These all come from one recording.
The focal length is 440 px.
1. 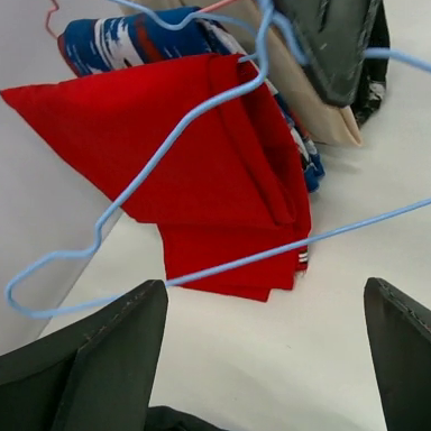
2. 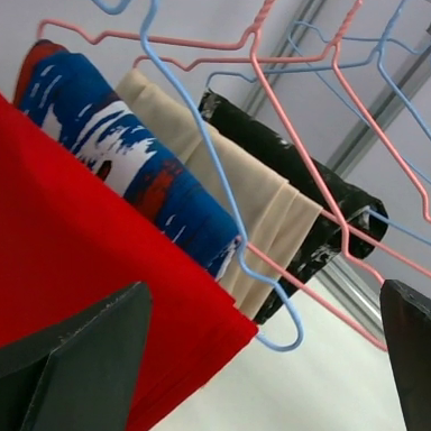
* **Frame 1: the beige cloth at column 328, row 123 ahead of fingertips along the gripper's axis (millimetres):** 368
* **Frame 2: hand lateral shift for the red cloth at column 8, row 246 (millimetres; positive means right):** -182
